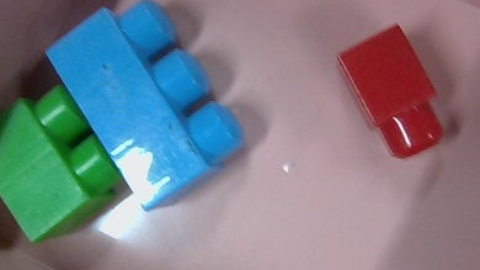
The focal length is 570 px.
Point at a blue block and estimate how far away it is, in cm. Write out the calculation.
Location: (136, 86)
Edges: (93, 15), (199, 179)
Span in pixels = sqrt((199 - 93)^2 + (179 - 15)^2) = 195 px
Real span: about 9.5 cm
Distance from the camera = focal length * real span / span in pixels = 570 * 9.5 / 195 = 27.8 cm
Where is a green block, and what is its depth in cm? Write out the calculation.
Location: (48, 167)
Edges: (11, 109), (84, 221)
Span in pixels = sqrt((84 - 11)^2 + (221 - 109)^2) = 134 px
Real span: about 6.7 cm
Distance from the camera = focal length * real span / span in pixels = 570 * 6.7 / 134 = 28.5 cm
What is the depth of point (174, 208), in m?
0.306
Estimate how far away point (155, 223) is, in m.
0.307
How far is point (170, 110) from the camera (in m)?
0.273
